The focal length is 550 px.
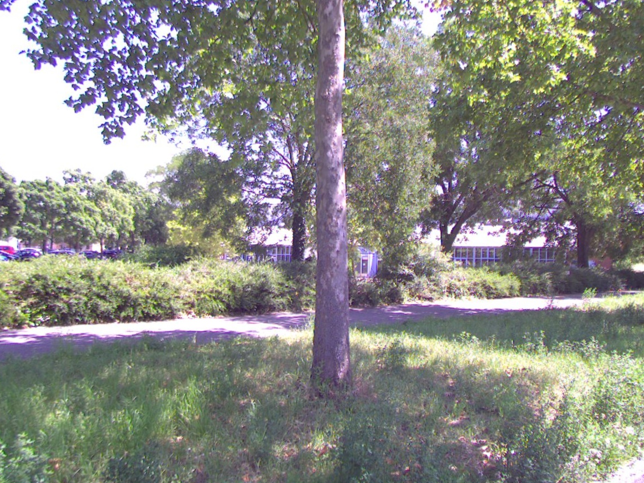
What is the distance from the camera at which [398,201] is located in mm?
17863

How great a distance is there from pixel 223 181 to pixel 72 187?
138ft

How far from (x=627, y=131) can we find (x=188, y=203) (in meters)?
15.5

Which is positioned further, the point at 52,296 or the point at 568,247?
the point at 568,247

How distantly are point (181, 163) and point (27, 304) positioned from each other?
34.6 ft

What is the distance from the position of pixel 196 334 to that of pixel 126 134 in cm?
388

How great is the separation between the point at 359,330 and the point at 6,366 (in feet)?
18.5

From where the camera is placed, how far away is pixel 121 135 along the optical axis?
24.0 feet

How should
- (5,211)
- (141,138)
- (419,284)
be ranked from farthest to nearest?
(5,211) → (419,284) → (141,138)

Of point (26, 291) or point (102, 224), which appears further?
point (102, 224)

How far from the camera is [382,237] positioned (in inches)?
785

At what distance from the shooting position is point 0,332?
9.58 metres

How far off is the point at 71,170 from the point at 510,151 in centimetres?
5924

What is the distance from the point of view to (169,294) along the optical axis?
12296mm

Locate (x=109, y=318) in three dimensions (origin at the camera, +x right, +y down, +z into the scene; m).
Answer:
(-4.52, 1.58, 11.46)

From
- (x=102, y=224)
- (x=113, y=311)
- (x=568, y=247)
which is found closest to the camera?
(x=113, y=311)

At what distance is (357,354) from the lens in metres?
7.75

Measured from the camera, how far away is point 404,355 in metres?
7.55

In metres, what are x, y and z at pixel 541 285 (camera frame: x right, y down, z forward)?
(9.82, 1.90, 25.10)

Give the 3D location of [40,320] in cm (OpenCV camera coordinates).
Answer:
(-554, 149, 1054)

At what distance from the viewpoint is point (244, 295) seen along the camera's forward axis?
1376 centimetres

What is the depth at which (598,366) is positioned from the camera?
723 cm

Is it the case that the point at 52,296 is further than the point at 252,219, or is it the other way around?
the point at 252,219
